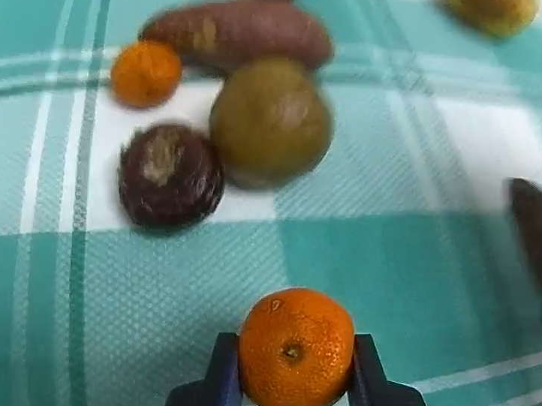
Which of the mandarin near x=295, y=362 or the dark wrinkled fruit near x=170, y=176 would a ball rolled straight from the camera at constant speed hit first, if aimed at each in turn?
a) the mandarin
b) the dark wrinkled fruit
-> a
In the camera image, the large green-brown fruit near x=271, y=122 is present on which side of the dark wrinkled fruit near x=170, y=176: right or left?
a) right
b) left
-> a
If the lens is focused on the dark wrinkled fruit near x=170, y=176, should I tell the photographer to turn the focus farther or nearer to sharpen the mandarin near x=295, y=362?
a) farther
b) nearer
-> b
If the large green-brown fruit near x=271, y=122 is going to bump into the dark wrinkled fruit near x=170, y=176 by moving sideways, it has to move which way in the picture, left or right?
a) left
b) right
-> a
